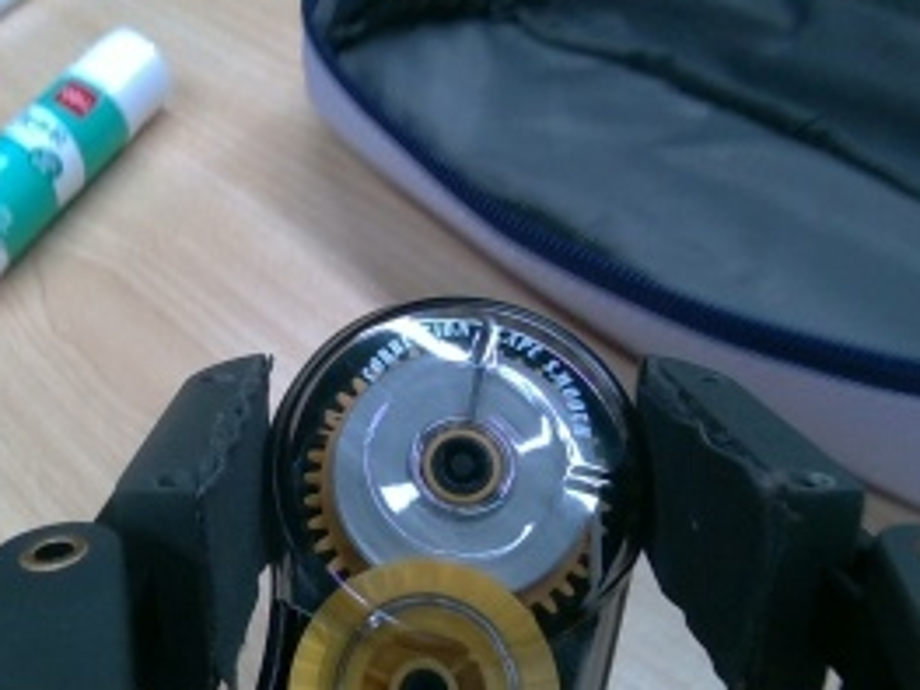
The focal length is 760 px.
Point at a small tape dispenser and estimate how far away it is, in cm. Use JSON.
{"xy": [456, 513], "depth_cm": 8.7}
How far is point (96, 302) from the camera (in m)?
0.198
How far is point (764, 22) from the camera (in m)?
0.214
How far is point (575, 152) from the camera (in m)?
0.209
